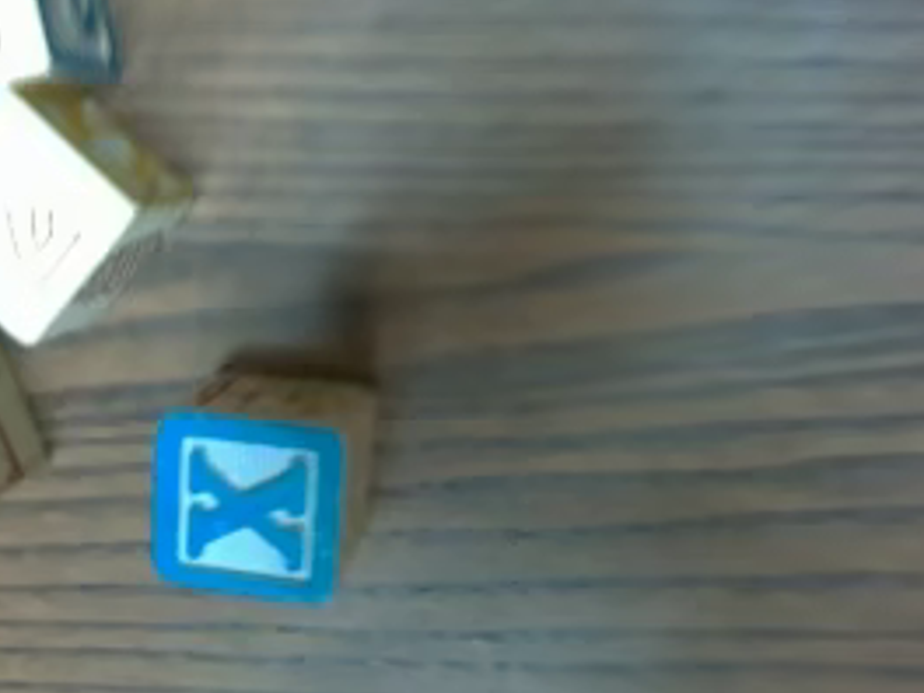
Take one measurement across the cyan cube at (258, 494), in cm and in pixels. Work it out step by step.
Actual size ≈ 3.6 cm
Endpoints: (250, 592), (269, 379)
Apparent size = √((269 - 250)² + (592 - 379)²) = 214 px
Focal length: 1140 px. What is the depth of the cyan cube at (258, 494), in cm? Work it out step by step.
Depth = focal length × actual size / apparent size = 1140 × 3.6 / 214 = 19.2 cm
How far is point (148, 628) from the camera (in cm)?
22.5
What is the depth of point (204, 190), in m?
0.204
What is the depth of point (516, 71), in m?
0.188
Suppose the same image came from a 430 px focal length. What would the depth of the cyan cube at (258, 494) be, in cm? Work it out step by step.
Depth = focal length × actual size / apparent size = 430 × 3.6 / 214 = 7.2 cm
